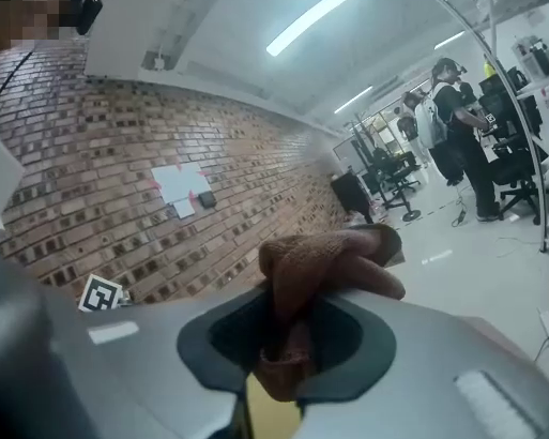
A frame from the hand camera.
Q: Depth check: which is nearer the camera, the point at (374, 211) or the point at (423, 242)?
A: point at (423, 242)
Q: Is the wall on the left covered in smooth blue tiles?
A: No, the wall on the left has a brick pattern in brown and tan tones.
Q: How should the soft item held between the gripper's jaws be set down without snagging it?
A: Lower it until it rests on a surface, then open the jaws slowly and back away once it is free.
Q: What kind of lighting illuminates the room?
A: Bright, elongated ceiling lights illuminate the room.
